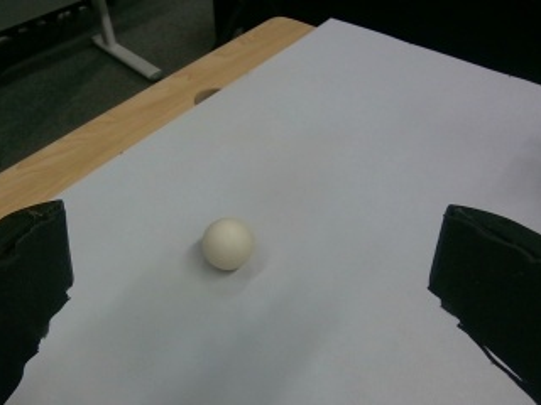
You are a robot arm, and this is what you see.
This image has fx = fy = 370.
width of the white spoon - not in frame
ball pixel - (x=227, y=245)
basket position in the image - can't see any basket
